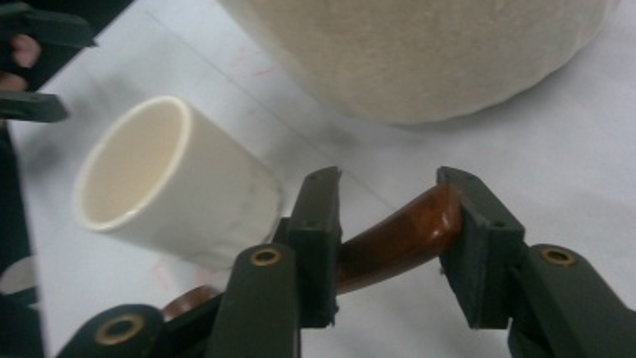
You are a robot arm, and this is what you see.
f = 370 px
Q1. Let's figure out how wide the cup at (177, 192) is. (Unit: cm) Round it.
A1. I'd say 6 centimetres.

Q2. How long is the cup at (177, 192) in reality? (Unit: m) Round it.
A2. Best guess, 0.09 metres.

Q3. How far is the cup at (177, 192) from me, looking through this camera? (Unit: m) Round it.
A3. 0.14 metres from the camera.

